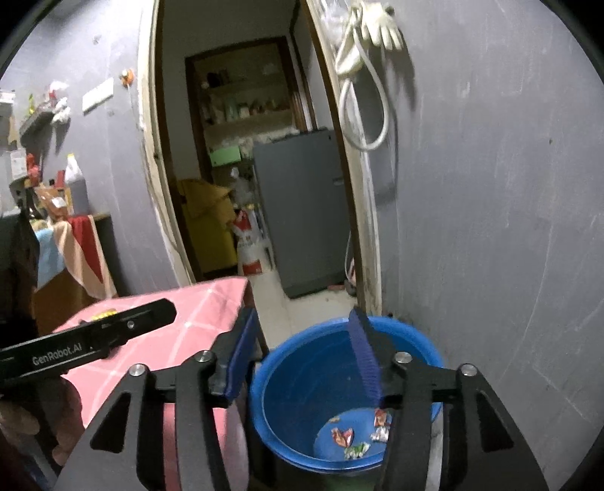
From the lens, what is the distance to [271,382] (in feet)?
1.048

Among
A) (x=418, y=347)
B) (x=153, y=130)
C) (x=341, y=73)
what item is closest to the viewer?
(x=418, y=347)

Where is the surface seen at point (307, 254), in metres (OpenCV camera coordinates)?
(0.042, 0.014, 1.218)

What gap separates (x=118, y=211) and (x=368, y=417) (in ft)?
3.313

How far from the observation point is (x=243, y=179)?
1627 millimetres

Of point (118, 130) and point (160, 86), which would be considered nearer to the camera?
point (118, 130)

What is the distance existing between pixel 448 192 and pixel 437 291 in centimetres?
31.9

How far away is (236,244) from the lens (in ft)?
5.693

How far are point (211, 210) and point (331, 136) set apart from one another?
100.0cm

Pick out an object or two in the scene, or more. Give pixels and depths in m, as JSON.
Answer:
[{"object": "blue bin", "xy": [339, 340], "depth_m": 0.393}]

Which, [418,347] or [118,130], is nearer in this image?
[418,347]

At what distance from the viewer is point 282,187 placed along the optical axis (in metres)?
1.089

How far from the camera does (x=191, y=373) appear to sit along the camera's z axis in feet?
0.209

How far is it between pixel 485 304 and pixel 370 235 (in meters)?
0.497

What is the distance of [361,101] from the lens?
0.666 metres

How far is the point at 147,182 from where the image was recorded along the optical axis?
65.6cm

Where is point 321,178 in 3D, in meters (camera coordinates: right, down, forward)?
(0.106, -0.365, 1.120)

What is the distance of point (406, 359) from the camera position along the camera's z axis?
2.78 inches
